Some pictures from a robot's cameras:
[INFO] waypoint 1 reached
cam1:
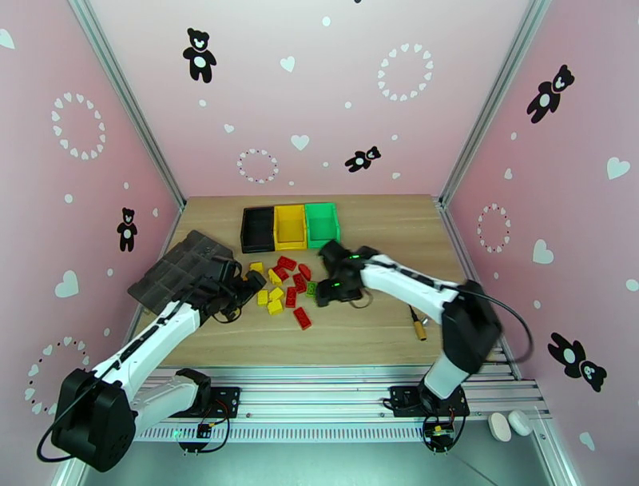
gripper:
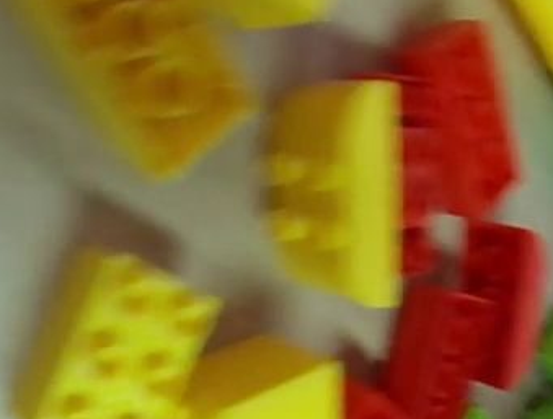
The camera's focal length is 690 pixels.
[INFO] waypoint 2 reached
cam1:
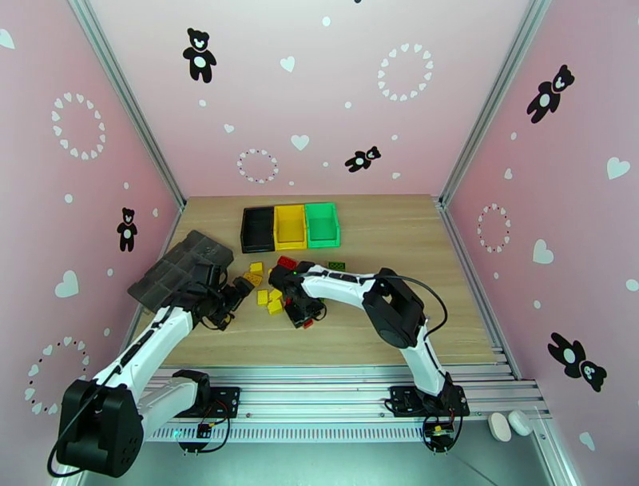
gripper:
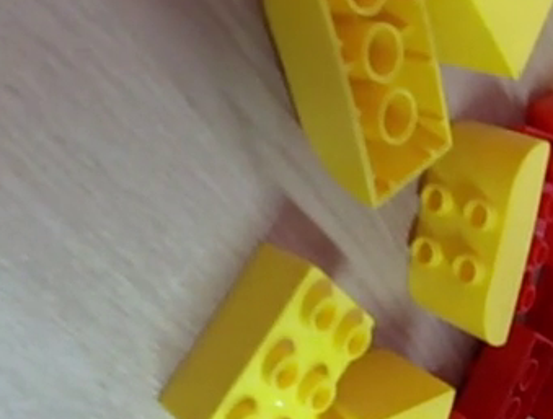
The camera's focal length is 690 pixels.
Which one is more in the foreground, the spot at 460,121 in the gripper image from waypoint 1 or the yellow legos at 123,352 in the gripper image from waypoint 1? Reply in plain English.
The yellow legos at 123,352 in the gripper image from waypoint 1, by the look of it.
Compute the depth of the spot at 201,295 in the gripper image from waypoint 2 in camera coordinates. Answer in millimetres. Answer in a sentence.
I'd estimate 162 millimeters.
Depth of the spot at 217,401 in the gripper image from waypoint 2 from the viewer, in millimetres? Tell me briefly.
Depth: 150 millimeters.
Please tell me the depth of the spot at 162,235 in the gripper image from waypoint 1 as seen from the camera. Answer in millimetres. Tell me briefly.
Somewhere near 180 millimeters.
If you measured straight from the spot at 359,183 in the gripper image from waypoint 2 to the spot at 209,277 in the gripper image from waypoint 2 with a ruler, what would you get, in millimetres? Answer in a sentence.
They're about 42 millimeters apart.
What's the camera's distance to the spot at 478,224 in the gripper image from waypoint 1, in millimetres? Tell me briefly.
Estimated at 264 millimeters.
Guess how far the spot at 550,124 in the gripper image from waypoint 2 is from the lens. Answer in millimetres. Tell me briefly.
227 millimeters, roughly.
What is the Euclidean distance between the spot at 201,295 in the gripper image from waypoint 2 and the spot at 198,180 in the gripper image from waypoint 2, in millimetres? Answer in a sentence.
It's about 29 millimeters.
